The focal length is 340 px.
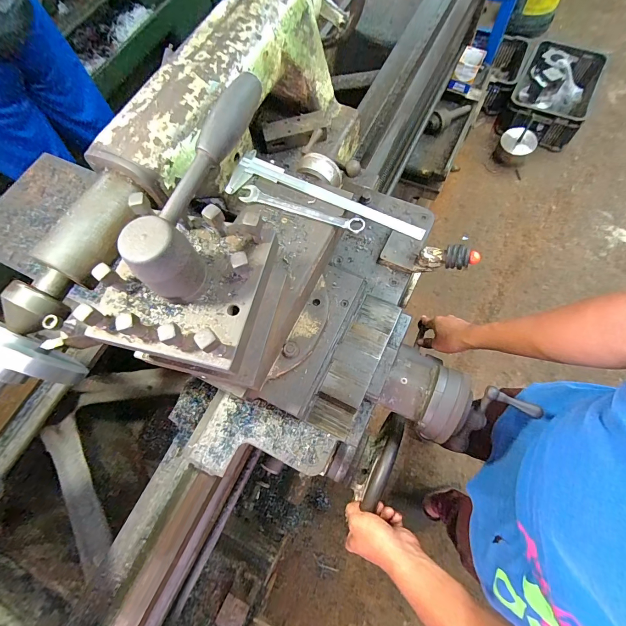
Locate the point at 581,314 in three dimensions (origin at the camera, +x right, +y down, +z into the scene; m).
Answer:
(0.353, 0.002, 0.443)

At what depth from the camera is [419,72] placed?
0.78 m

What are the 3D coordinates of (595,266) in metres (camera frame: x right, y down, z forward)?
(1.266, -0.206, 1.506)

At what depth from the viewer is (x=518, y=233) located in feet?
5.23

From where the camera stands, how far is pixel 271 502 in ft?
4.02

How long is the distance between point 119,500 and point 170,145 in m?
0.64

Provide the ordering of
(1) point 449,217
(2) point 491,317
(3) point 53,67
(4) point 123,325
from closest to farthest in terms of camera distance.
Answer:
(4) point 123,325, (3) point 53,67, (2) point 491,317, (1) point 449,217

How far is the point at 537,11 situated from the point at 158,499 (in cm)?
278.7

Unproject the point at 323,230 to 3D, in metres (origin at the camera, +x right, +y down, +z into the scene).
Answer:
(0.014, -0.112, 0.459)

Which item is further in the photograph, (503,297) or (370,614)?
(503,297)

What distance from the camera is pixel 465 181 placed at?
1688 millimetres

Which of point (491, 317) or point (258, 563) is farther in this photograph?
point (491, 317)

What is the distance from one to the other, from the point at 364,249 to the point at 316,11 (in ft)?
1.33

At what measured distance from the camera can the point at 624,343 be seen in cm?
39.5

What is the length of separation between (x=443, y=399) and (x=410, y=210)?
1.096 feet

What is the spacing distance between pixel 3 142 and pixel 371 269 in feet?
4.24

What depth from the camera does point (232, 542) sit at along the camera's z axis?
2.875ft

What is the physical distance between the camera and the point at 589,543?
0.28 metres

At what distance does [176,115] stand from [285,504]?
1254 mm

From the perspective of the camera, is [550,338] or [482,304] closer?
[550,338]

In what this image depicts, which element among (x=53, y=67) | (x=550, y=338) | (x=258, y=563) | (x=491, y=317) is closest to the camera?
(x=550, y=338)

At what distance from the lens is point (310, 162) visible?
489mm

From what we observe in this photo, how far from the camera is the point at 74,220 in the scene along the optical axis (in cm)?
36.9
